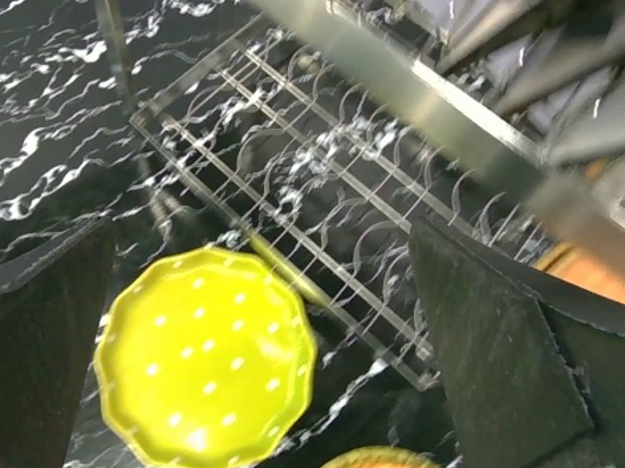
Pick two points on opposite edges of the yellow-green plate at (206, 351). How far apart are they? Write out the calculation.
Actual size ≈ 19.1 cm
Edge pixels: (127, 442), (284, 285)
Size in the image = sqrt((284 - 127)^2 + (442 - 285)^2) = 222 px
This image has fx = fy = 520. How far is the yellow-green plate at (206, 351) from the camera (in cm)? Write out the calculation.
Distance from the camera = focal length * actual size / size in the image = 520 * 19.1 / 222 = 44.7 cm
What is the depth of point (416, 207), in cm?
57.6
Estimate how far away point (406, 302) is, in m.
0.527
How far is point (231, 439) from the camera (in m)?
0.450
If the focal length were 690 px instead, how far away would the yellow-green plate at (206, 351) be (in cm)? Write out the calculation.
Distance from the camera = focal length * actual size / size in the image = 690 * 19.1 / 222 = 59.4 cm
